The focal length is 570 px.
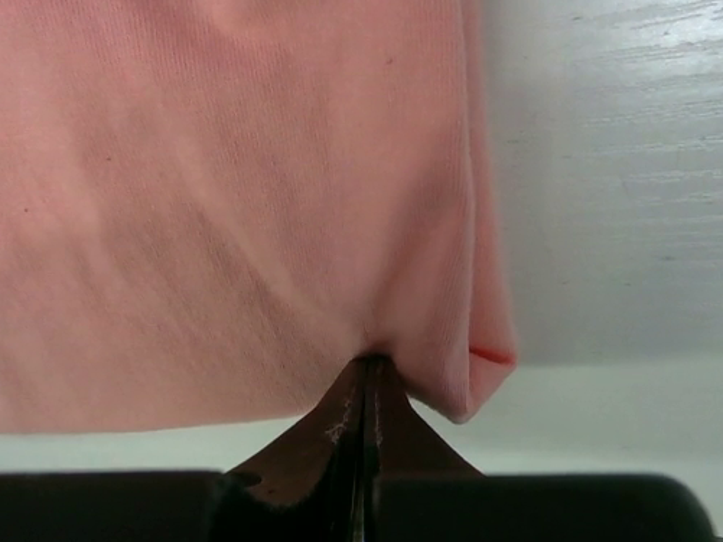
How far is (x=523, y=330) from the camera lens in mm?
136

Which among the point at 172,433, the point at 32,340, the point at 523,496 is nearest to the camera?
the point at 523,496

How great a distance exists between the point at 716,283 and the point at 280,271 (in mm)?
93

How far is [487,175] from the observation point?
10.9 centimetres

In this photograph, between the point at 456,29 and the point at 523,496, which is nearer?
the point at 523,496

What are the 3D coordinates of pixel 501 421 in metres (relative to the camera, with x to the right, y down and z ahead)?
(0.040, 0.043, 0.159)

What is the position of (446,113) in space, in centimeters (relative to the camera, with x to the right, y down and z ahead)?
(1.5, -2.7, 9.9)

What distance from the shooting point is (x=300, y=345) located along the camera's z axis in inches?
5.30

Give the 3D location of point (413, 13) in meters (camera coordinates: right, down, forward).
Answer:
(0.008, -0.041, 0.092)

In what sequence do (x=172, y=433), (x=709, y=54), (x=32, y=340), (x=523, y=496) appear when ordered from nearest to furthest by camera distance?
(x=523, y=496) → (x=709, y=54) → (x=32, y=340) → (x=172, y=433)

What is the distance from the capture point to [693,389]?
0.449ft

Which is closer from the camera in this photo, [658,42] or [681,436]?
[658,42]

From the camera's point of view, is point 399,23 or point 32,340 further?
point 32,340

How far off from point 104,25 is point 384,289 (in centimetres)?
7.0

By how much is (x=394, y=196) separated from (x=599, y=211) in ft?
0.14

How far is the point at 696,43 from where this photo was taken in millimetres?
91

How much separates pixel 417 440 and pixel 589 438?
8.8 centimetres

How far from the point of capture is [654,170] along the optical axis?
0.11m

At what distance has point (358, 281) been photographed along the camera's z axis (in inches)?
4.80

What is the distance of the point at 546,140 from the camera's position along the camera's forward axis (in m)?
0.11

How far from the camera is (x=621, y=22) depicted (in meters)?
0.09

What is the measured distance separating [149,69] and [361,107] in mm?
39

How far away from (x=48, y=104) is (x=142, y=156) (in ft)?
0.06
